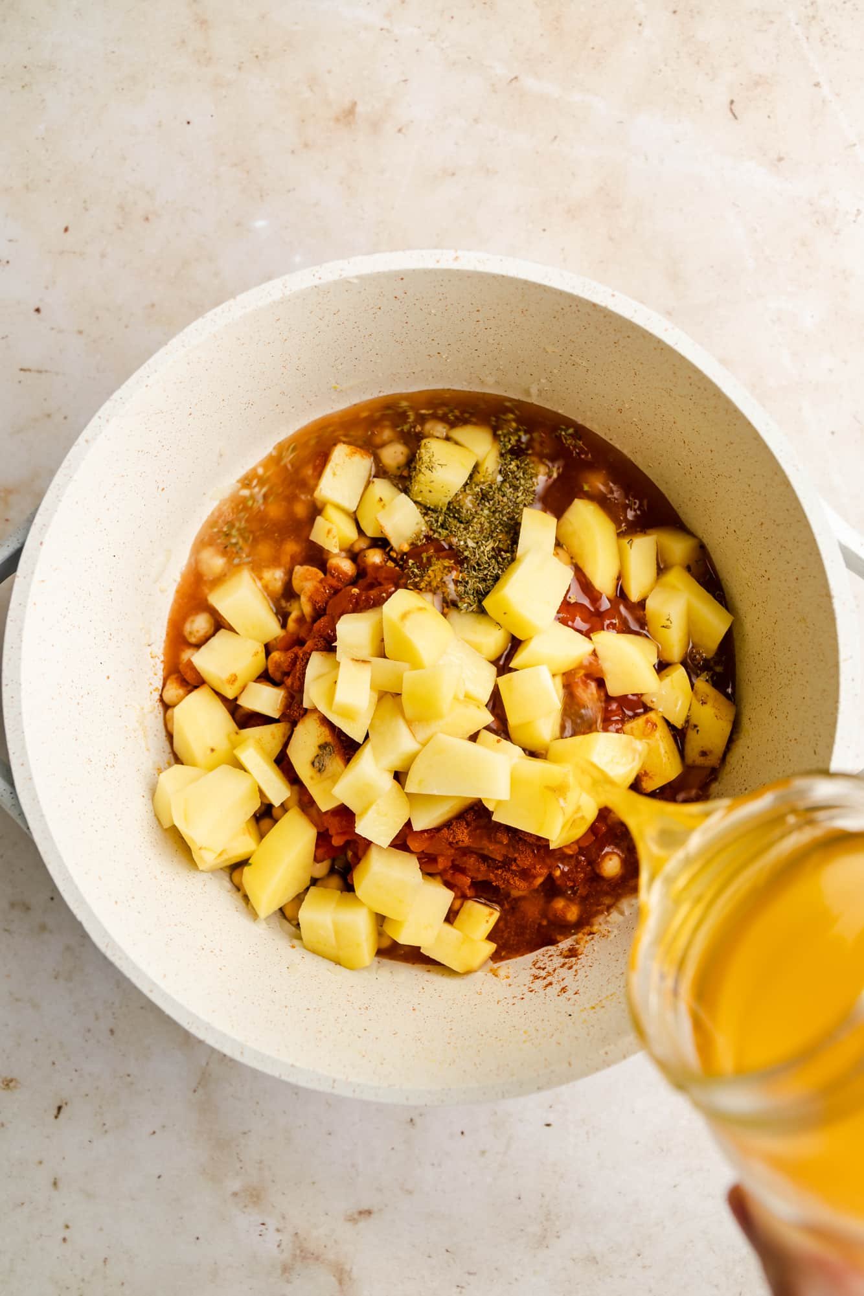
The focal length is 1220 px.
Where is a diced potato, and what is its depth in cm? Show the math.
Location: (281, 863)
Edges: (258, 915), (303, 814)
Span in the image = √((303 − 258)² + (915 − 814)²) = 111 px
Real span ≈ 3.2 cm
Depth = focal length × real span ÷ span in the image = 1220 × 3.2 ÷ 111 = 35.2 cm
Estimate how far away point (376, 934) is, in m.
0.359
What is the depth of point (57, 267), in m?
0.393
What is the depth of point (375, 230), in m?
0.393
